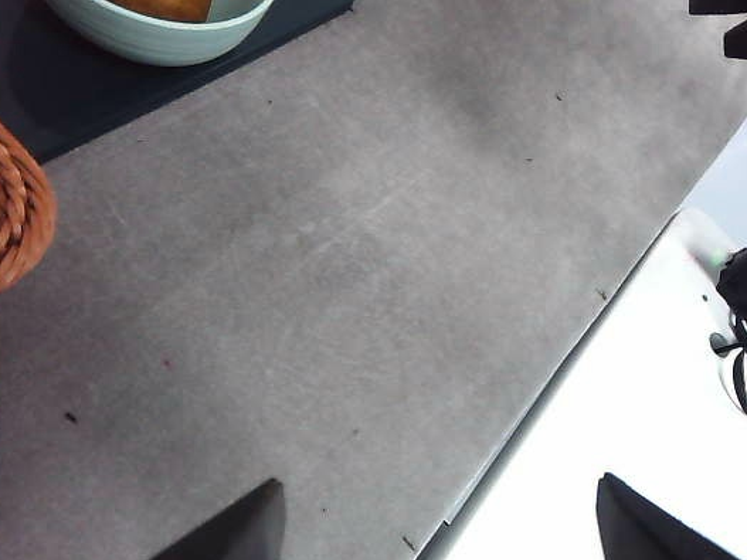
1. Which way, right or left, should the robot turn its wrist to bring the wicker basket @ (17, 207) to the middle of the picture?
Left
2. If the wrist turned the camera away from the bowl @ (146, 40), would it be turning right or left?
Right
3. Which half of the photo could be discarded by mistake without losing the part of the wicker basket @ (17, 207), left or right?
Right
